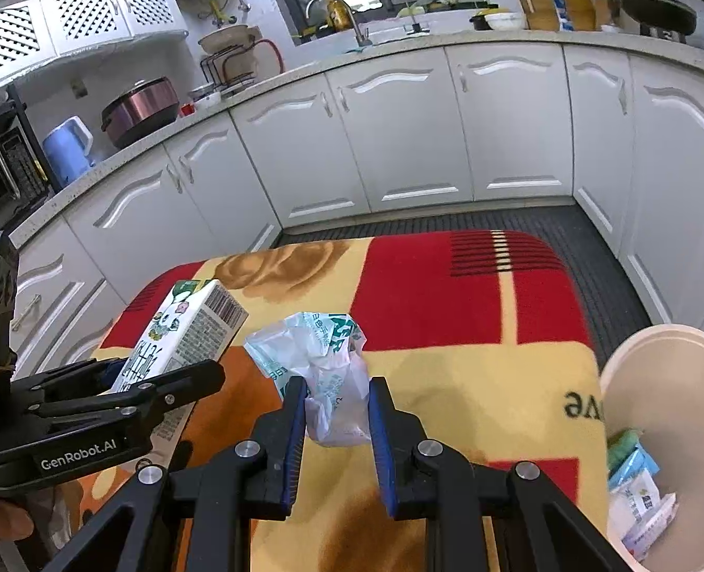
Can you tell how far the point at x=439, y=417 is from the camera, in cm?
Somewhere near 17.4 centimetres.

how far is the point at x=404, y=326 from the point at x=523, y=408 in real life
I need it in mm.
The distance is about 107 millimetres.

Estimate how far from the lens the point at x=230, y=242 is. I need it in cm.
117.0 centimetres, roughly.

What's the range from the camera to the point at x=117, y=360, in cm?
Somewhere near 15.7 centimetres.

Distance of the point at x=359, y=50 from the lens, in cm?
Estimated at 92.2 centimetres.

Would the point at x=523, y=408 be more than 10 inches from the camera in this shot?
no

